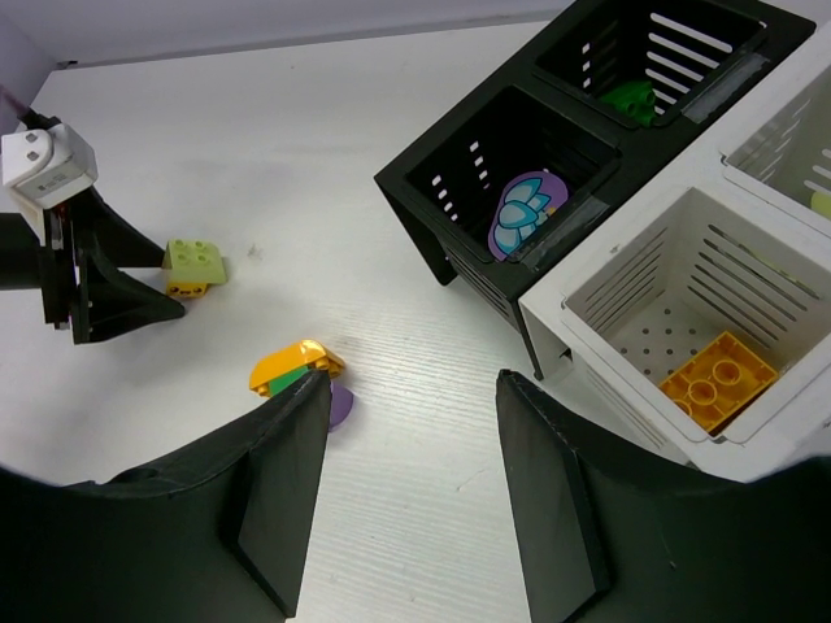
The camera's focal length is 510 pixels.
Compared with the orange brick seen at <714, 379>, does the green brick seen at <630, 97> have more room between it and the photo's top edge? Answer in JSON. -> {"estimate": "no"}
Ignoring the half of the frame that the orange brick seen at <714, 379> is missing from, which half remains to look at, right or left? Answer in JSON. -> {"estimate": "right"}
To push the orange brick seen at <714, 379> away from the gripper, which side of it should your hand go on, left or right, as seen from the camera? Answer in JSON. -> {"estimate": "left"}
